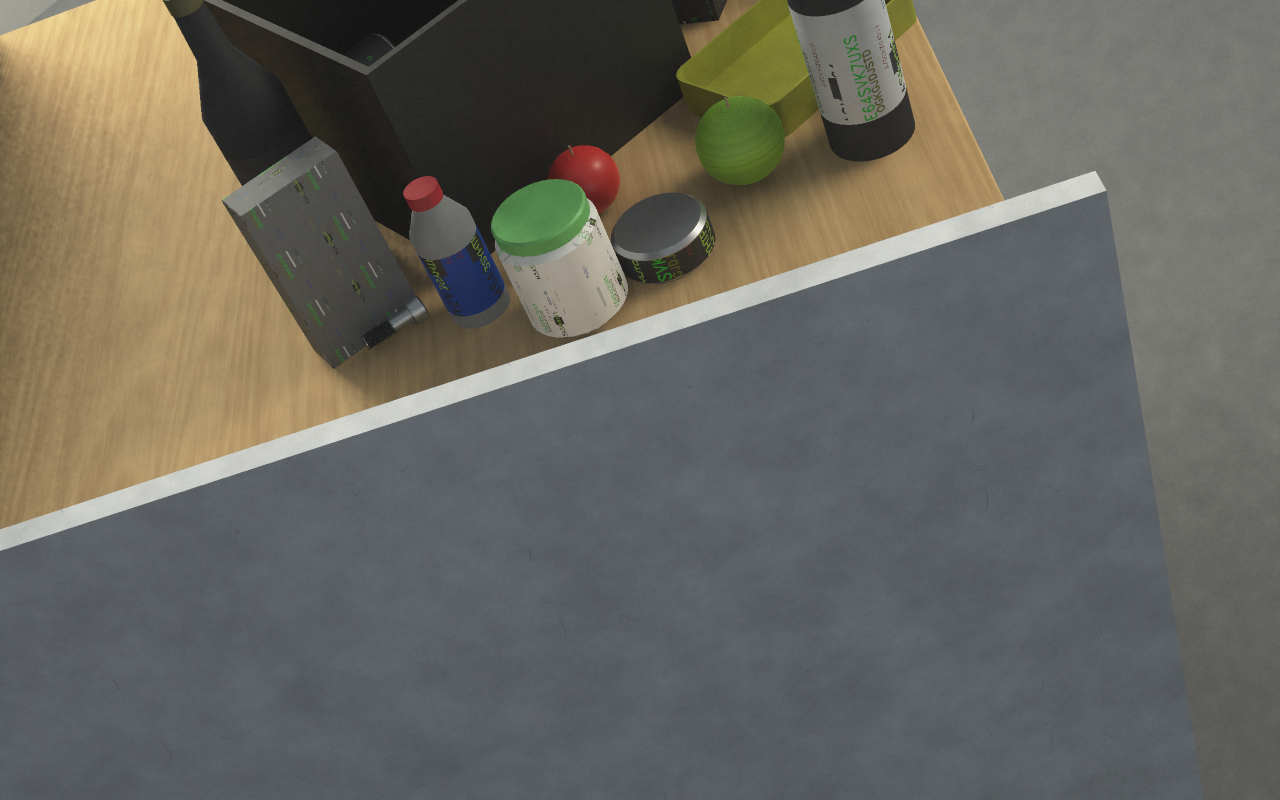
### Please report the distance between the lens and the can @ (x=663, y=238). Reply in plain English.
The picture puts the can @ (x=663, y=238) at a depth of 1.40 meters.

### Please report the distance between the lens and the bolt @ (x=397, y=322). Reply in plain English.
From the lens, the bolt @ (x=397, y=322) is about 1.47 meters away.

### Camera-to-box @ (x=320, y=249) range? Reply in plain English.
In camera coordinates, the box @ (x=320, y=249) has a depth of 1.42 meters.

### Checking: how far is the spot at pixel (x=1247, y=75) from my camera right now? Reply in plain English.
The spot at pixel (x=1247, y=75) has a depth from the camera of 2.61 meters.

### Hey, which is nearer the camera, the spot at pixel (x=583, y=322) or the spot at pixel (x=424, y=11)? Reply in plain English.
In this photo, of the spot at pixel (x=583, y=322) and the spot at pixel (x=424, y=11), the one closer to the camera is the spot at pixel (x=583, y=322).

